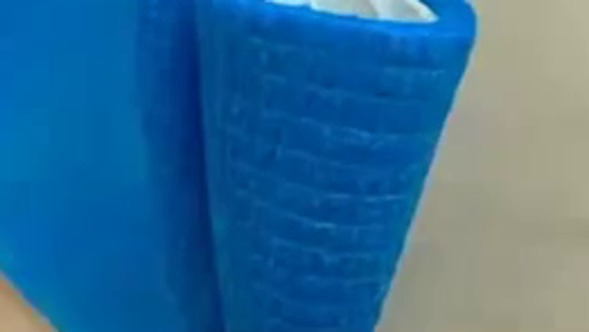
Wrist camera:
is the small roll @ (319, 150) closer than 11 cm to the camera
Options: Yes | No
Yes
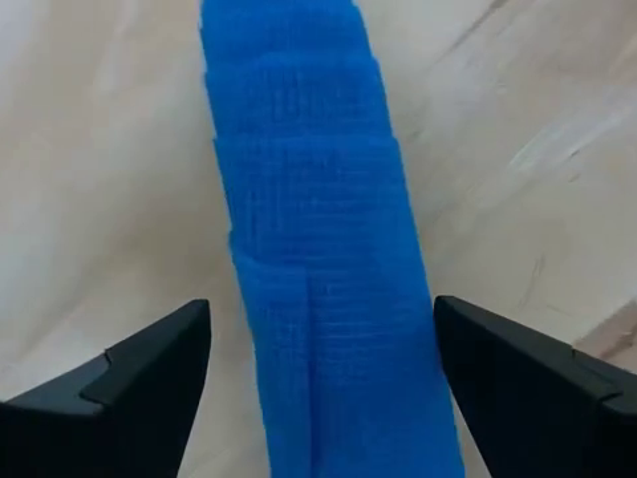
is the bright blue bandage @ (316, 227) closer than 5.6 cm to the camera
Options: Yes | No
No
